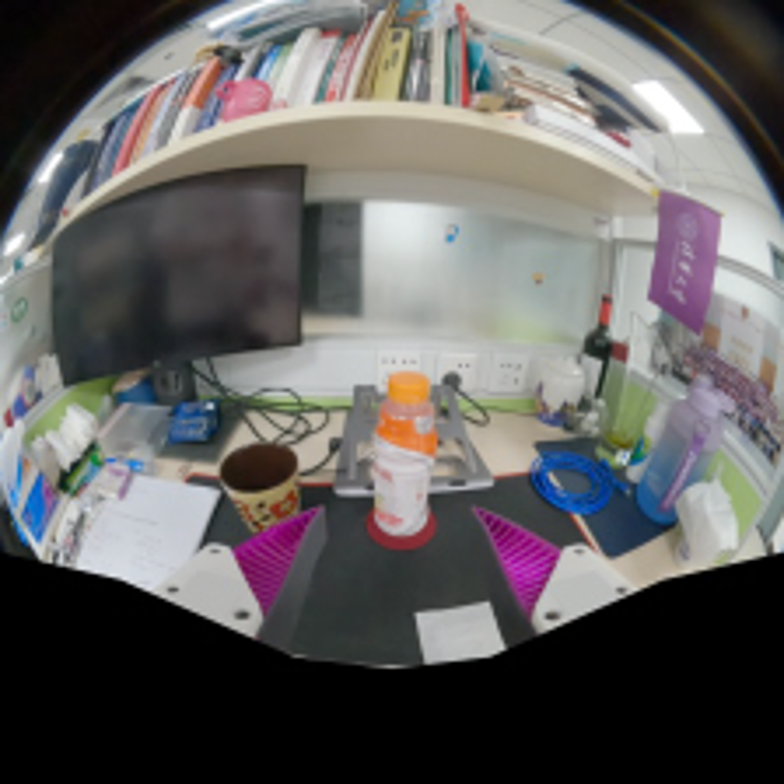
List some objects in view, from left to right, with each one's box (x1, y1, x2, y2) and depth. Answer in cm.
brown paper cup: [220, 444, 301, 532]; 34.5 cm
gray laptop stand: [332, 385, 494, 497]; 44.8 cm
red round coaster: [368, 511, 438, 550]; 34.6 cm
white paper note: [416, 602, 504, 665]; 21.9 cm
blue coiled cable: [532, 452, 626, 514]; 42.4 cm
dark wine bottle: [581, 294, 612, 399]; 52.7 cm

